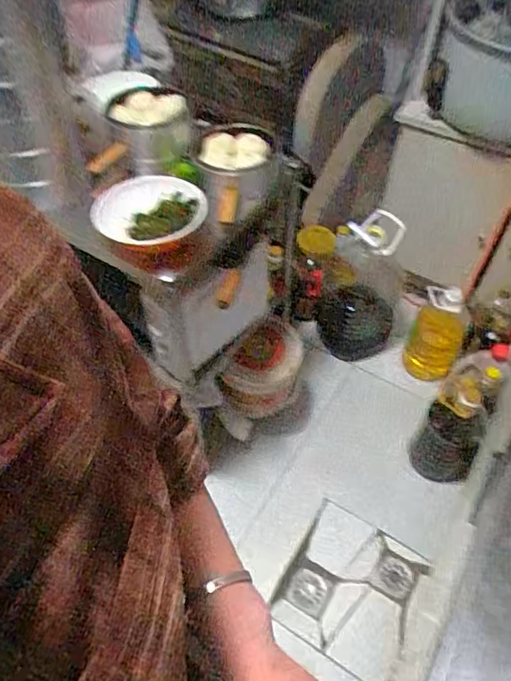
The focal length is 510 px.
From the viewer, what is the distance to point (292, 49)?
130.1 cm

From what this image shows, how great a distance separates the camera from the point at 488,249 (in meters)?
1.840

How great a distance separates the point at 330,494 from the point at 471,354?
59.0cm

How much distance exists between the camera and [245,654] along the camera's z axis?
0.350 metres

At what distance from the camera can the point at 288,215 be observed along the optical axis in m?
1.575

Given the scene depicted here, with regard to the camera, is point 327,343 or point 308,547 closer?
point 308,547

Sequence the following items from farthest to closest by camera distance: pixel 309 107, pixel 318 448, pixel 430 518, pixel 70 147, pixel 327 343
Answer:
pixel 327 343 → pixel 318 448 → pixel 430 518 → pixel 309 107 → pixel 70 147

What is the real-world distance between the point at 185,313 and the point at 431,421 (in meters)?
0.875

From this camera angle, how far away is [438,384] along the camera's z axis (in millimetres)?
1667

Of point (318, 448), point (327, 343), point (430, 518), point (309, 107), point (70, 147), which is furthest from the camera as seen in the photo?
point (327, 343)

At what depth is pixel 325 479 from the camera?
1522mm

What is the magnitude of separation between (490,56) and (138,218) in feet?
3.094

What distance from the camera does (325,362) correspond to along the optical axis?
1.760 metres

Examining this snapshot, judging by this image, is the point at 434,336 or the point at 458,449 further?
the point at 434,336

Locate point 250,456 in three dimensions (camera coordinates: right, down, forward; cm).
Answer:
(-1.6, 34.5, 152.4)

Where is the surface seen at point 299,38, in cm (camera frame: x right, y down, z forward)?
(10.2, -70.7, 119.5)

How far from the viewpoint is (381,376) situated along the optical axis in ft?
5.615

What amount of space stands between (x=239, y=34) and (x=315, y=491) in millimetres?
1316

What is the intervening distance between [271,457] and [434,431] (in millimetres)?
480

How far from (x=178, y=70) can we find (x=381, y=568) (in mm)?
1733

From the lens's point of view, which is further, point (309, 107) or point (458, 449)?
point (458, 449)

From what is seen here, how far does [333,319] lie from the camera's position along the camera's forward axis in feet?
6.073

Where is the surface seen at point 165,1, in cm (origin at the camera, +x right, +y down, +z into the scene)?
(-30.1, -113.6, 171.5)
